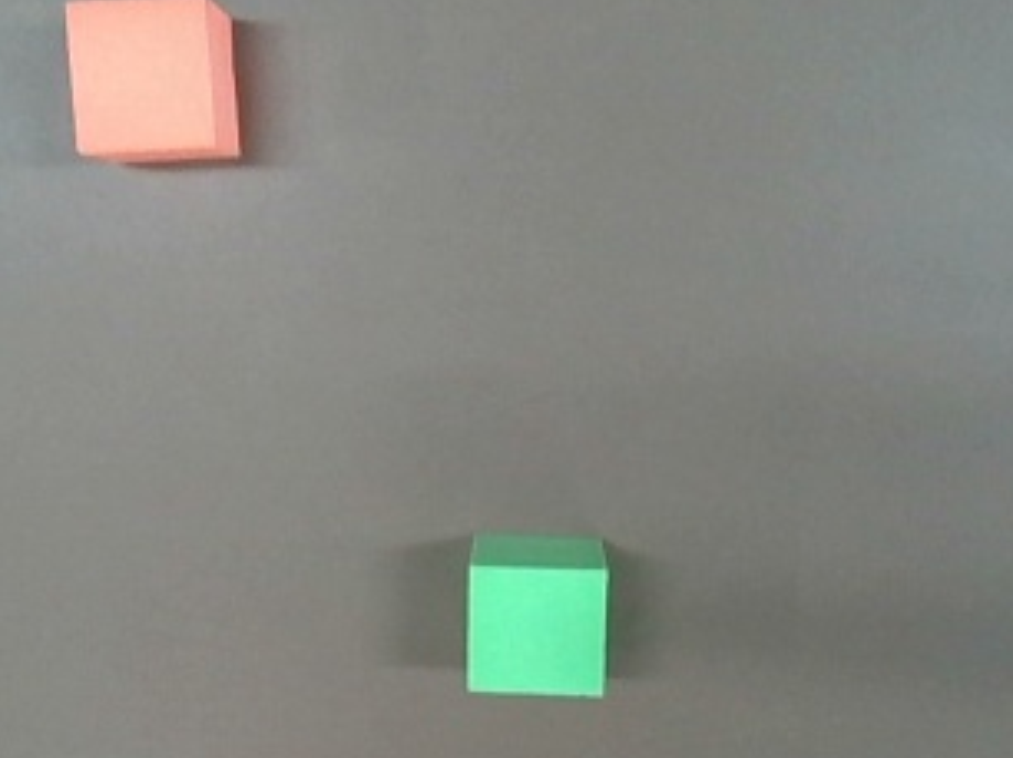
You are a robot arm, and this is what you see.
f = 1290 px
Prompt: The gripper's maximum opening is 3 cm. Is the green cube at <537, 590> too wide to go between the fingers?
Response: Yep

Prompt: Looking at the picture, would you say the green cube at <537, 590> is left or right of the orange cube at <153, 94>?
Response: Right

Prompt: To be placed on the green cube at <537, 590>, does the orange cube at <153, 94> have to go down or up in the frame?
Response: Down

